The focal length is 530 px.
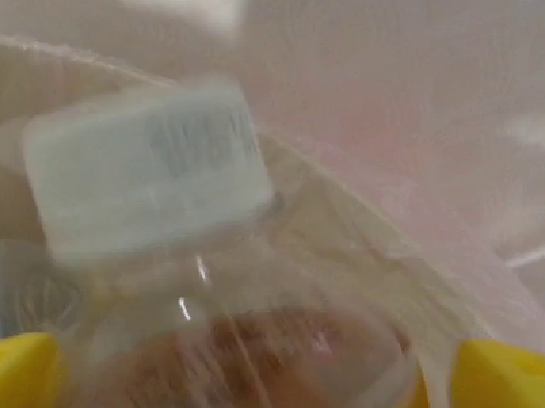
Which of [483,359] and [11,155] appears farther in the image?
[11,155]

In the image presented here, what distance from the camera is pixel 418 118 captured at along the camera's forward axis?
270mm

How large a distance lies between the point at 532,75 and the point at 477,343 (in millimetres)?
213

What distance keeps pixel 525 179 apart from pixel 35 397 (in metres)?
0.291

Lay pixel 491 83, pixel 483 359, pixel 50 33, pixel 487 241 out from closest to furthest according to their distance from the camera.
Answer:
pixel 483 359 → pixel 50 33 → pixel 491 83 → pixel 487 241

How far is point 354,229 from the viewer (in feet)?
0.683

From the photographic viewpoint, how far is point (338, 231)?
0.693 ft

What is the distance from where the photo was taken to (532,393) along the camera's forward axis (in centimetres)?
7.4

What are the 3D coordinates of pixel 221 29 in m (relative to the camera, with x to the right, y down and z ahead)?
(-0.022, -0.075, 0.225)

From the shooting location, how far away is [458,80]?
25.8 centimetres

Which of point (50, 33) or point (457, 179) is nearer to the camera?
point (50, 33)

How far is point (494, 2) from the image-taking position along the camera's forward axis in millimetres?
234

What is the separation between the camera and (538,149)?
29.4cm

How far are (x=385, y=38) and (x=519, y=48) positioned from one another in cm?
6.6

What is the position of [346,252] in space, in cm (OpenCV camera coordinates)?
(2.9, 1.9, 21.4)

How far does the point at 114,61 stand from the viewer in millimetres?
228

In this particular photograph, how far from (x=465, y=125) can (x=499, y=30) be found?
0.167ft

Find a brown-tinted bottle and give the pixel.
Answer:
[227,338]
